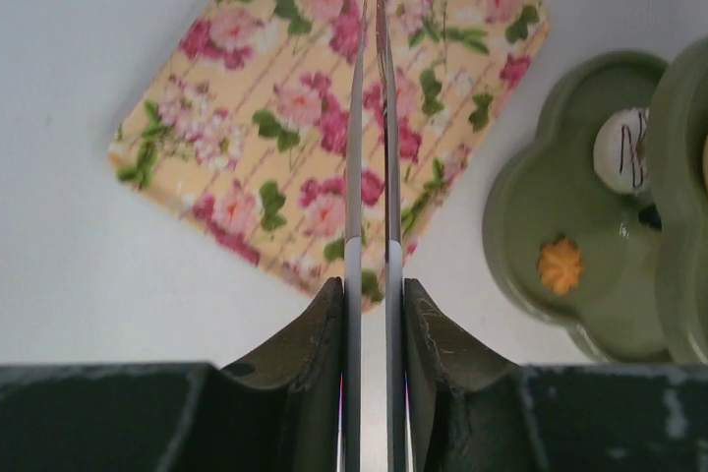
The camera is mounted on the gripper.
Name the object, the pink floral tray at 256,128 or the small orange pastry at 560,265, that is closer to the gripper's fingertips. the pink floral tray
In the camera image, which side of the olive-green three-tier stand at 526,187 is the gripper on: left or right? left
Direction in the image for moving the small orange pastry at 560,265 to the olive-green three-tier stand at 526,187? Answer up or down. up
